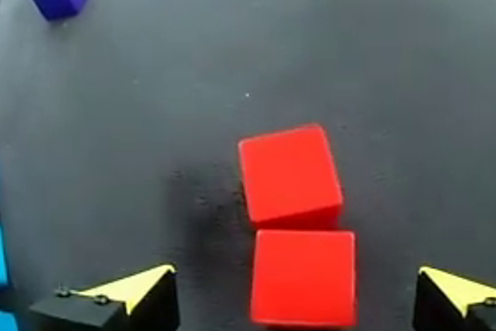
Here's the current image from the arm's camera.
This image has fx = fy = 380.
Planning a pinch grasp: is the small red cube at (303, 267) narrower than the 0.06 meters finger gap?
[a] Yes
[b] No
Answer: a
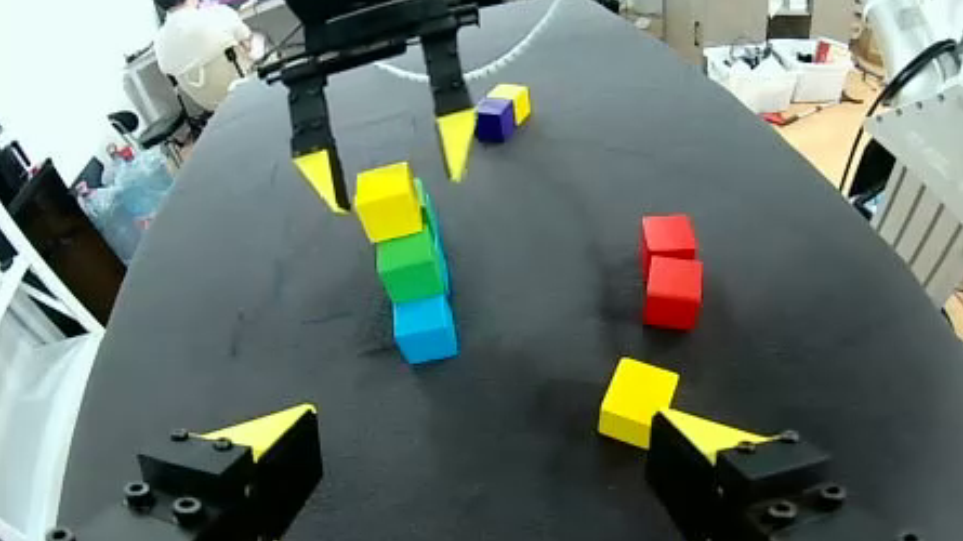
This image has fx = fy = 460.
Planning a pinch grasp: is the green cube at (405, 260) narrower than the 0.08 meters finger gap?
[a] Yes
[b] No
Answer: a
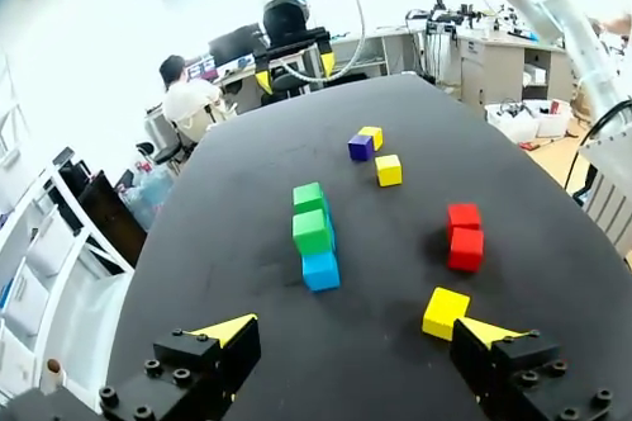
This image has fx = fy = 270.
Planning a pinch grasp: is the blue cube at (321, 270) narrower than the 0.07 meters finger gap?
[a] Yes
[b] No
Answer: a
